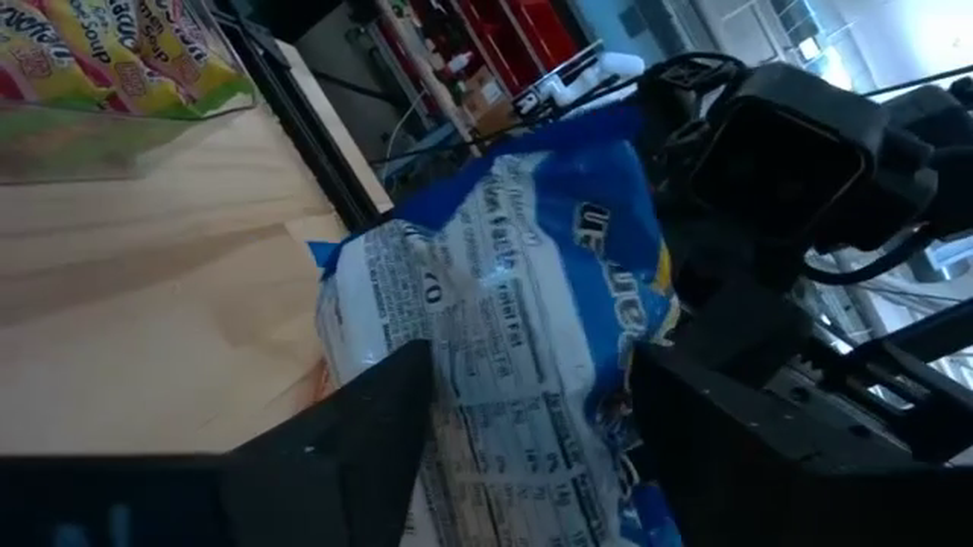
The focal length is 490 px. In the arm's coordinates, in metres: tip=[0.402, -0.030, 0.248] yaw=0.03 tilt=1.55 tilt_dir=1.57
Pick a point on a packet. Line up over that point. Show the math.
Packet: at (502, 321)
Spot straight below the gripper: below the image
Error right in the image ~ -0.016 m
Error up in the image ~ -0.007 m, ignoring height (the point only appears above the landing spot because of the viewpoint)
Image right, in the arm's axes = (cos(yaw), sin(yaw)) = (cos(0.03), sin(0.03)) = (1.000, 0.030)
Image up, in the arm's axes = (-sin(yaw), cos(yaw)) = (-0.030, 1.000)
Move = error right * image right + error up * image up = -0.016 * (1.000, 0.030) + (-0.007) * (-0.030, 1.000) = (-0.016, -0.007) m
New position = tip + move = (0.402, -0.030) + (-0.016, -0.007) = (0.386, -0.037) m
Length of the move = sqrt((-0.016)**2 + (-0.007)**2) = 0.017 m
Lined up to begin with (within 0.02 m)? 0.017 < 0.02, so yes
